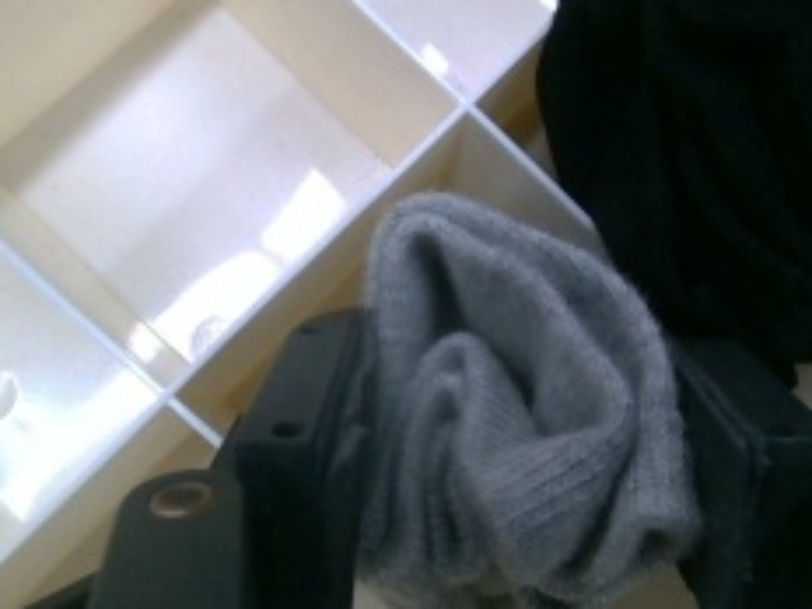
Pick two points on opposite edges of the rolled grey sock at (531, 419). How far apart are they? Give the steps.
Physical span: about 3.3 cm
Opposite edges: (371, 417), (679, 421)
Span in the image = sqrt((679 - 371)^2 + (421 - 417)^2) = 308 px
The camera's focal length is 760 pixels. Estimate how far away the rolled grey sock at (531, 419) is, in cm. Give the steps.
Distance from the camera = focal length * physical span / span in the image = 760 * 3.3 / 308 = 8.1 cm
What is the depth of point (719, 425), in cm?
7.1
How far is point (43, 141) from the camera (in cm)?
14.4
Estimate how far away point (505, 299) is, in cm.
8.3
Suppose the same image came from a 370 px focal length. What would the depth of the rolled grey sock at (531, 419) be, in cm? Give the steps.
Distance from the camera = focal length * physical span / span in the image = 370 * 3.3 / 308 = 4.0 cm
